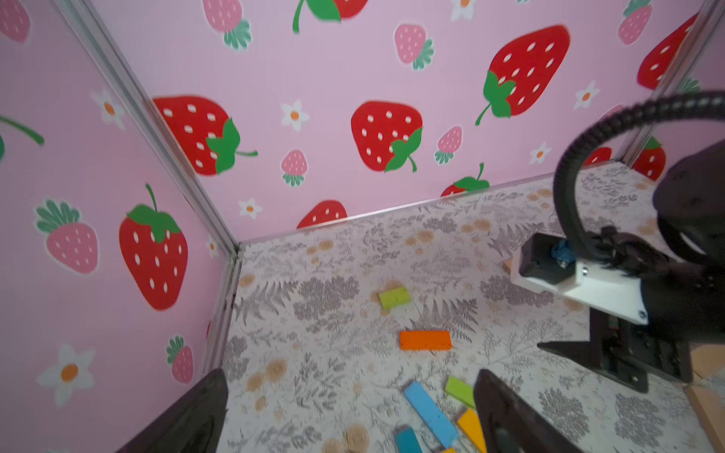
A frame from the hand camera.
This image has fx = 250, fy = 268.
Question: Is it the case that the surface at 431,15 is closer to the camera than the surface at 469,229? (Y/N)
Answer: Y

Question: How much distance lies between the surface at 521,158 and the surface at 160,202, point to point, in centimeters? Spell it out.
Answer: eighty-seven centimetres

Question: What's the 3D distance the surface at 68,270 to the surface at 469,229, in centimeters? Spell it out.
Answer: seventy-two centimetres

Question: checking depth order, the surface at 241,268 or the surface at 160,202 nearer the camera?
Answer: the surface at 160,202

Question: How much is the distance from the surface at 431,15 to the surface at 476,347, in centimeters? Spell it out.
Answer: fifty-seven centimetres

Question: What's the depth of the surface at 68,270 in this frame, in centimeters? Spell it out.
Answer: thirty-two centimetres

